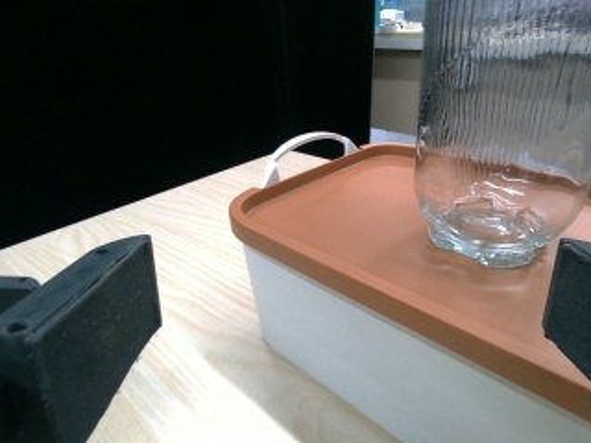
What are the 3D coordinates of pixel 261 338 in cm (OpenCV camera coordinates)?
(-2.4, 8.2, 28.3)

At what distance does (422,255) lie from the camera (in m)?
0.200

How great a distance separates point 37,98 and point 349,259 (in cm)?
87.1

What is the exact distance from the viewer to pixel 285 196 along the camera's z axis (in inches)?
10.56

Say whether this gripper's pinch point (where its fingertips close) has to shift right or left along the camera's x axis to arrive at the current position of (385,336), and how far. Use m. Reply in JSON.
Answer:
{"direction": "right", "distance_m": 0.027}

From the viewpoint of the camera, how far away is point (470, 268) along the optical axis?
0.187 m

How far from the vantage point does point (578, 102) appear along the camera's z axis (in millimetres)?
145

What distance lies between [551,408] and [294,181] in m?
0.195

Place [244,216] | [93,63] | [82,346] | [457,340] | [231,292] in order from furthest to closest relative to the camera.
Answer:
[93,63] → [231,292] → [244,216] → [457,340] → [82,346]

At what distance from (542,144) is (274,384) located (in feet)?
0.638

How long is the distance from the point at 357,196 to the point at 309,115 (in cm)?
126.5

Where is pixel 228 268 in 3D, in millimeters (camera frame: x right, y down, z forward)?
(-60, 42, 364)

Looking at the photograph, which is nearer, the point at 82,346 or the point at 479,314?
the point at 82,346

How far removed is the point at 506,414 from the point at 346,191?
164mm

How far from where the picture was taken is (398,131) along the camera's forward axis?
1.776m

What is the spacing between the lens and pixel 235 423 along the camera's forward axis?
22.6 cm

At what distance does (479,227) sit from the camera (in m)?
0.177

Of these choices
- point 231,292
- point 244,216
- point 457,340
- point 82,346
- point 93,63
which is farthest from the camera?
point 93,63

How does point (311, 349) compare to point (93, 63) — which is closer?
point (311, 349)

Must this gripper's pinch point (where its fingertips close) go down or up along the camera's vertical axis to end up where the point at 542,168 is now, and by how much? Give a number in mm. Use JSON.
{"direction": "up", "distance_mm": 28}

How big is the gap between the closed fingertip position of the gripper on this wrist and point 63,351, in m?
0.072

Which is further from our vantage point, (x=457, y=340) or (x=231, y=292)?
(x=231, y=292)

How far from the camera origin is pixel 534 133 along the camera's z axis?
5.95 inches

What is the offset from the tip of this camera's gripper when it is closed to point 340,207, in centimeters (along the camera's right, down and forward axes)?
(1.5, -1.5, 13.9)

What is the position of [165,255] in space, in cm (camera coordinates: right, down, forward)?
(-12.4, 3.3, 39.1)

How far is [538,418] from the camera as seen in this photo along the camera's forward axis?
134mm

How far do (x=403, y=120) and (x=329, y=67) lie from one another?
0.524 m
